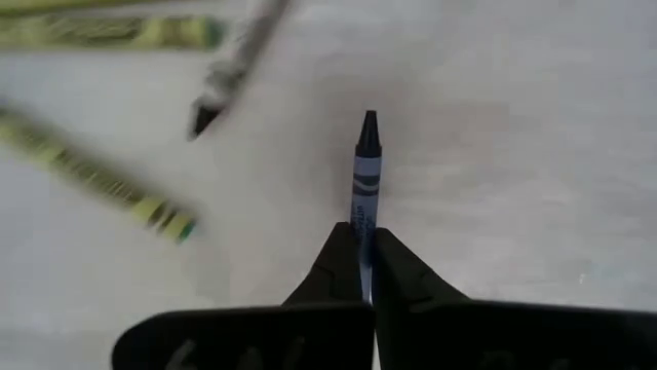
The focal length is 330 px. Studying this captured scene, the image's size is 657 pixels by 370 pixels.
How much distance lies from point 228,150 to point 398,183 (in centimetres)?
5.8

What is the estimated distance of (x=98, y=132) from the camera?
111 mm

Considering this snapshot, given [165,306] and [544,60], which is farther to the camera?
[165,306]

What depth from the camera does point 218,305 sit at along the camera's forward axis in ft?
0.456

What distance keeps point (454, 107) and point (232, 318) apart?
9.0cm

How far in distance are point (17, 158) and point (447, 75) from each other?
149mm

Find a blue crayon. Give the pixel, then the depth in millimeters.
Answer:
[368,170], 98 millimeters

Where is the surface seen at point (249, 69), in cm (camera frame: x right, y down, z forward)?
(-2.4, -3.5, 9.8)

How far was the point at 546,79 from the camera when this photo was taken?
0.096 m

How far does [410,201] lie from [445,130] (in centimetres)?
2.7

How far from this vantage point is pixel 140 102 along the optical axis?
0.107m

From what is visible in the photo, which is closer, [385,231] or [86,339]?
[385,231]

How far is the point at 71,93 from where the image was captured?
0.350 feet

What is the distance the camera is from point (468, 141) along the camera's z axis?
105 mm

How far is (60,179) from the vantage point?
0.119 meters

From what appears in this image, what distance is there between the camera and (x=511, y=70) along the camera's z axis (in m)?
0.096

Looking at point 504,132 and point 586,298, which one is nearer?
point 504,132

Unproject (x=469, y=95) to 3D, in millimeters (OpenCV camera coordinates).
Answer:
(42, -27, 100)
